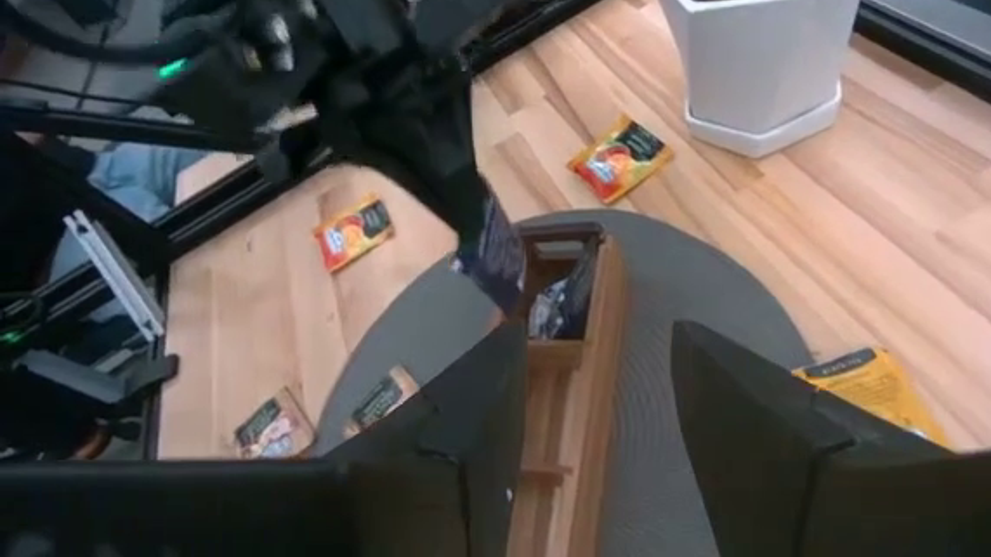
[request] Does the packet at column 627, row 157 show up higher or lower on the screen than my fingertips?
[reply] In the image, the packet at column 627, row 157 appears higher than the fingertips.
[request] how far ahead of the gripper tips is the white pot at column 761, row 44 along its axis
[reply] 0.294 metres forward.
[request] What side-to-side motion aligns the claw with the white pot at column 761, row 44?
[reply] Probably 0.126 metres to the right.
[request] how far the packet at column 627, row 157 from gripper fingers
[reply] The packet at column 627, row 157 is 0.402 metres away.
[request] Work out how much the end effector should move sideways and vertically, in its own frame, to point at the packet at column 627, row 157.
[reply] Go 0.056 metres to the right and 0.043 metres down.
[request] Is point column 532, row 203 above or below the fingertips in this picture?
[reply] In the picture, point column 532, row 203 is above the fingertips.
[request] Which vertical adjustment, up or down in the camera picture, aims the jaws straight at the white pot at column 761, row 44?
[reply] Move the hand up.
